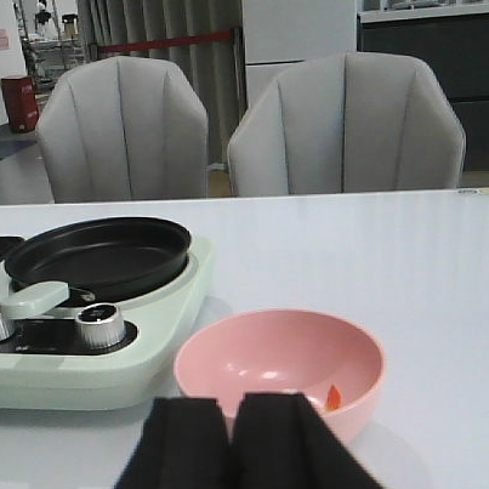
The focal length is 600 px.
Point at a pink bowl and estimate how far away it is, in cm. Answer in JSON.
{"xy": [269, 351], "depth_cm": 43.2}
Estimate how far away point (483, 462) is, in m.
0.359
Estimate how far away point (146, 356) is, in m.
0.395
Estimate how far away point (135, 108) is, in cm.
177.2
